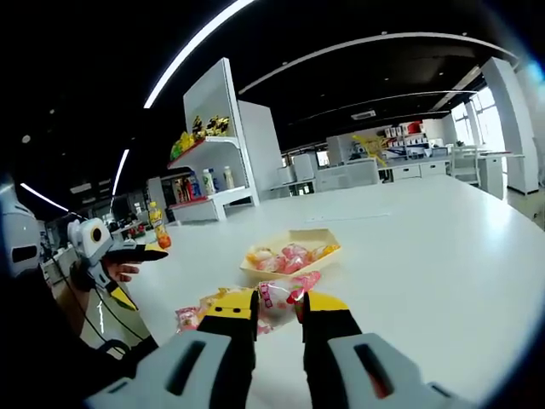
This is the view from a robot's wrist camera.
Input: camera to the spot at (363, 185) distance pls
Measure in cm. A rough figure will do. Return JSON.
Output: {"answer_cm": 112}
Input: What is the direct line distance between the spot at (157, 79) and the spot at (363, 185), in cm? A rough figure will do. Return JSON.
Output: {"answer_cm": 265}
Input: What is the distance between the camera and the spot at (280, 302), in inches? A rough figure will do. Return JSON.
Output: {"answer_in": 4}
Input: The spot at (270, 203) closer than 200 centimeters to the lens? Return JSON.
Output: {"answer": true}
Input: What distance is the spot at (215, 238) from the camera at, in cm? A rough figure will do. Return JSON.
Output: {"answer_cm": 70}
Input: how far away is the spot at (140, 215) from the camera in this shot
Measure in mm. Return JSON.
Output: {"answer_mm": 4877}
